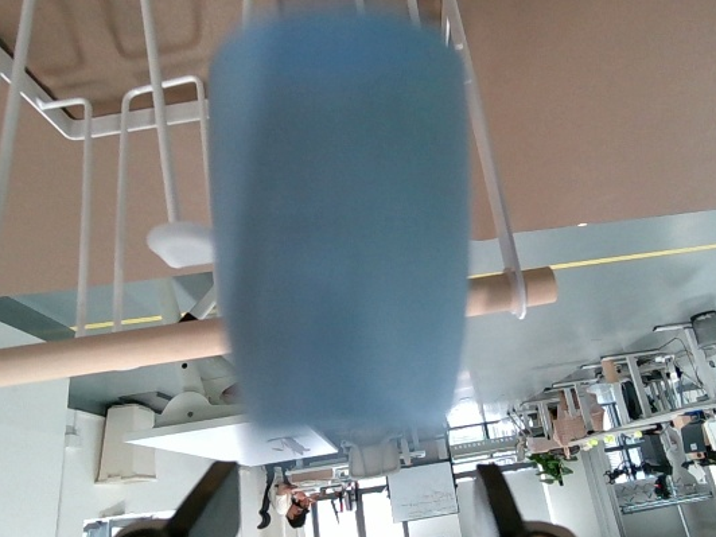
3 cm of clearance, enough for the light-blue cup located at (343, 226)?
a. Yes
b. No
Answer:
b. No
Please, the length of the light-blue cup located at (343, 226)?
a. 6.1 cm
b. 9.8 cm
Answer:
b. 9.8 cm
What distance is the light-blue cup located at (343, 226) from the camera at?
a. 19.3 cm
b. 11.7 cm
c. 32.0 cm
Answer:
b. 11.7 cm
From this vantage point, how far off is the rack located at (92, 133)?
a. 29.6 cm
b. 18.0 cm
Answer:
a. 29.6 cm
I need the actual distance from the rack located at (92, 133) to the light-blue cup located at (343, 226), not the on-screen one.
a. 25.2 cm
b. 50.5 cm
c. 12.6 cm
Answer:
a. 25.2 cm
